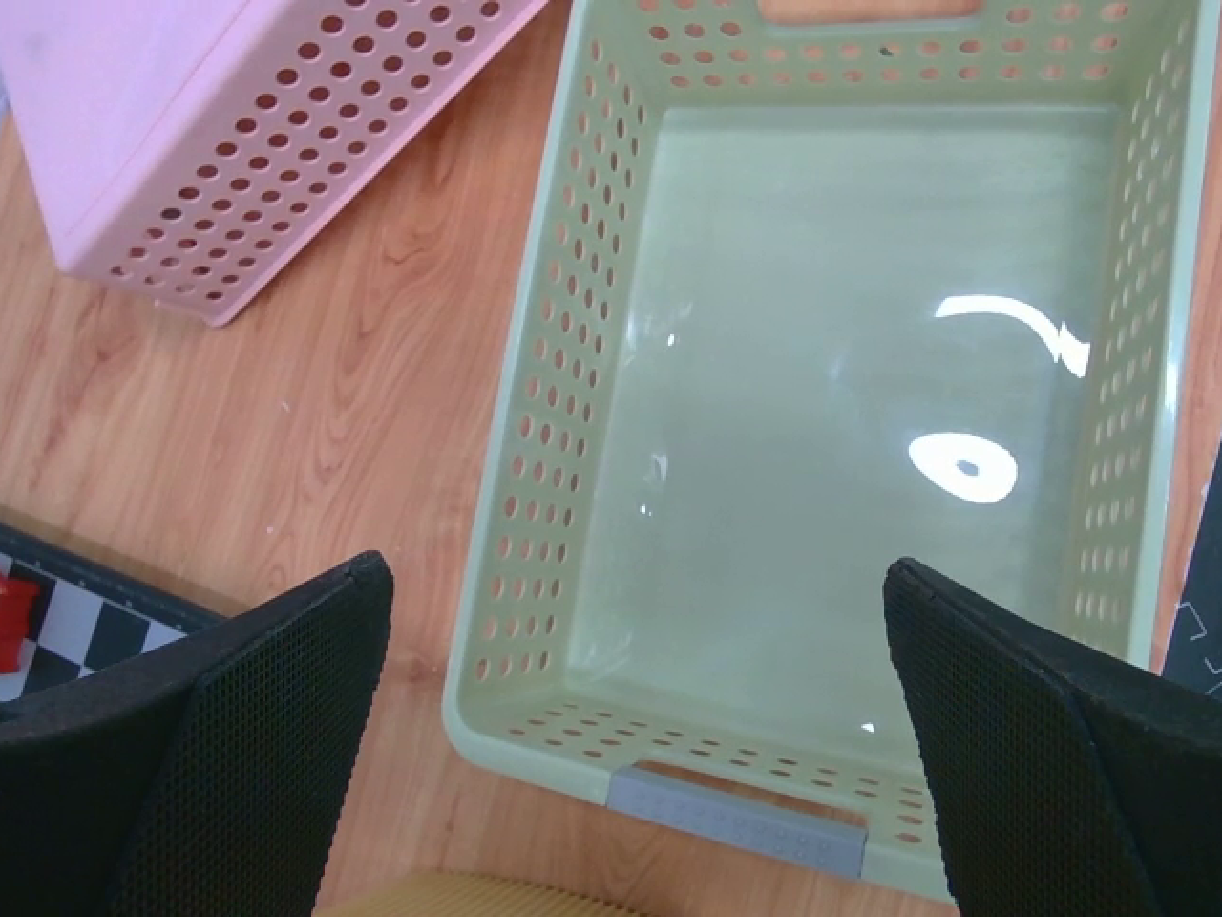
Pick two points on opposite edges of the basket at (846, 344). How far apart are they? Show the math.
Actual size ≈ 20.8 cm
Edges: (509, 346), (1168, 466)
Size in the image = √((1168 - 509)² + (466 - 346)²) = 670 px
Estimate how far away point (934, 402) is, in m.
0.32
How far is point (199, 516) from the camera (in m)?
0.43
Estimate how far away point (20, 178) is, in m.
0.52
